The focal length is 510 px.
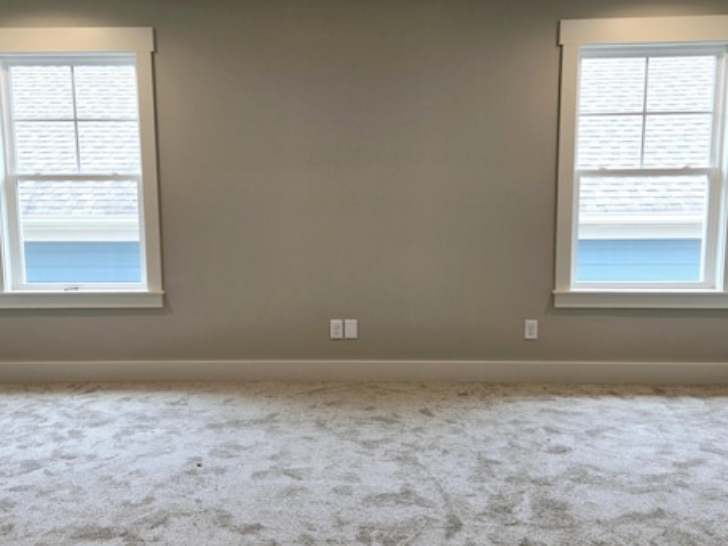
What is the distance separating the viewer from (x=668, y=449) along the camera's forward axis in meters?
2.54

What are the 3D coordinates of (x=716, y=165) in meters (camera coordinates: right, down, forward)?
(2.26, -0.70, 3.36)

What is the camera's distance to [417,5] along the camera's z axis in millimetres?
3262

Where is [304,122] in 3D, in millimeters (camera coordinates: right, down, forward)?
(-394, -988, 3352)

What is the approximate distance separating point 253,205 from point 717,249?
3.06 metres

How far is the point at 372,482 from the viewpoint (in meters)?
2.21

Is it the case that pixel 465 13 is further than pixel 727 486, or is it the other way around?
pixel 465 13

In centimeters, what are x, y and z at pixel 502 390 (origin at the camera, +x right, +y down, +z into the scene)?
(89, 75, 334)

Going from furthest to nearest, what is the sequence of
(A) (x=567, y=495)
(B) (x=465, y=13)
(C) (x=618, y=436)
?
1. (B) (x=465, y=13)
2. (C) (x=618, y=436)
3. (A) (x=567, y=495)

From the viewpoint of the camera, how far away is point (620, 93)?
3347 millimetres

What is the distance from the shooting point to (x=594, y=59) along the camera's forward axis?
10.9 ft

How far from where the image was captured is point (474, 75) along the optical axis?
130 inches

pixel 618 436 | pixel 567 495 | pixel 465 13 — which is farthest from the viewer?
pixel 465 13

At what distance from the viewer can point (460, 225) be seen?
343cm

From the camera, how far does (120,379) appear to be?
3504 mm

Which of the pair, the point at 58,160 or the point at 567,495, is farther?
the point at 58,160

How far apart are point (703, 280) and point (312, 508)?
2.99 m

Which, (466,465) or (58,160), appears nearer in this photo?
(466,465)

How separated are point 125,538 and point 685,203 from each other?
3.64 meters

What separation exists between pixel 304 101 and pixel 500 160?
134 cm

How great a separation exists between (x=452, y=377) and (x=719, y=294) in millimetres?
1804

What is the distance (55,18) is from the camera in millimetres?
3230

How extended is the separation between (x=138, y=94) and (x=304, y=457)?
251cm
